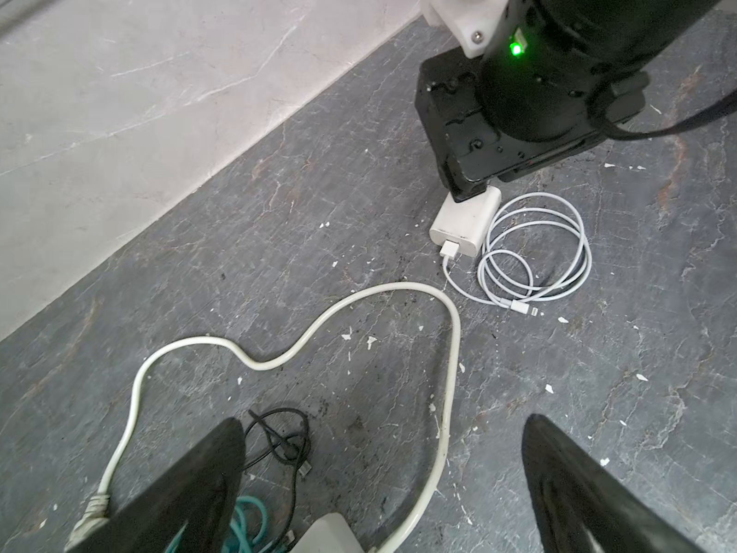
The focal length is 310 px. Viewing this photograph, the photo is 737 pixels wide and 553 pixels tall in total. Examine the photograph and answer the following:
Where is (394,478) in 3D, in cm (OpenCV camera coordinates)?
(2.0, 13.7, 23.0)

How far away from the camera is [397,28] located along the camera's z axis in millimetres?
502

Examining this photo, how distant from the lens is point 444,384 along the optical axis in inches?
9.62

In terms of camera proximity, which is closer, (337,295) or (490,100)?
(490,100)

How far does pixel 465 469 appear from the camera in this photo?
218 mm

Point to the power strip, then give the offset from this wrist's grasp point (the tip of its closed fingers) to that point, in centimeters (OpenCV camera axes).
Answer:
[328, 532], offset (-2.9, 10.4, 10.8)

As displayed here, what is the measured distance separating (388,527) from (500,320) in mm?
162

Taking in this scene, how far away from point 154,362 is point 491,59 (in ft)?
1.31

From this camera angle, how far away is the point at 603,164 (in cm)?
27.5

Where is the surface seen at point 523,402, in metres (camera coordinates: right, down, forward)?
(0.113, 0.085, 0.222)

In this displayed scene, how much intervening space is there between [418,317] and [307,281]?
0.406 feet

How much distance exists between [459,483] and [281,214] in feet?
1.03

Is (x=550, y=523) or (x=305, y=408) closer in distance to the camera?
(x=550, y=523)

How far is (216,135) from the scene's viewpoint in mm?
462

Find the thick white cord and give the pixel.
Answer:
[276,363]

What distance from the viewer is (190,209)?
447mm

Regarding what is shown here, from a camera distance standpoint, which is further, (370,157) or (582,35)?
(370,157)

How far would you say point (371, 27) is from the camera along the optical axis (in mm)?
485

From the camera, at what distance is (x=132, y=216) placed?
47.1 cm
